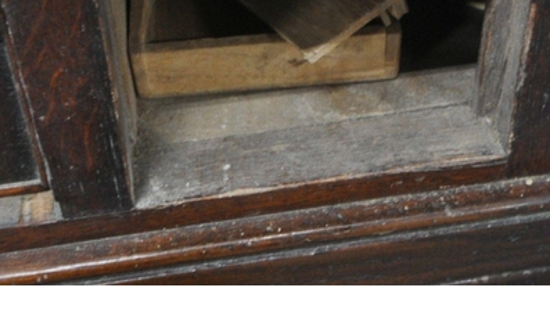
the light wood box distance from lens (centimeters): 101
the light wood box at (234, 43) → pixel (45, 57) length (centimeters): 19
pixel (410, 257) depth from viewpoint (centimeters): 102
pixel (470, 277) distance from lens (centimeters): 104
